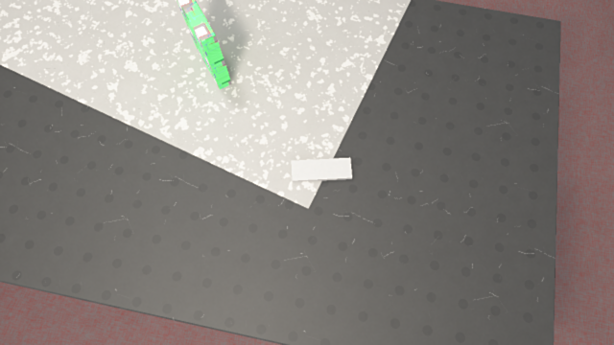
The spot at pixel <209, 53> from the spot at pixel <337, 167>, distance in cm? Approximately 22.7 cm.
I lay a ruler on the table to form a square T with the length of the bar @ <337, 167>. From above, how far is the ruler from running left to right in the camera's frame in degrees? Approximately 87°.
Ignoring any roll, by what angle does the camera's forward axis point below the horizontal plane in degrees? Approximately 72°.
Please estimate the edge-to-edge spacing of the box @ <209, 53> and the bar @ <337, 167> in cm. Approximately 15.4 cm.
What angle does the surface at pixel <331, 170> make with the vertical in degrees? Approximately 90°.
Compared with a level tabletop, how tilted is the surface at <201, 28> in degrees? Approximately 1°.
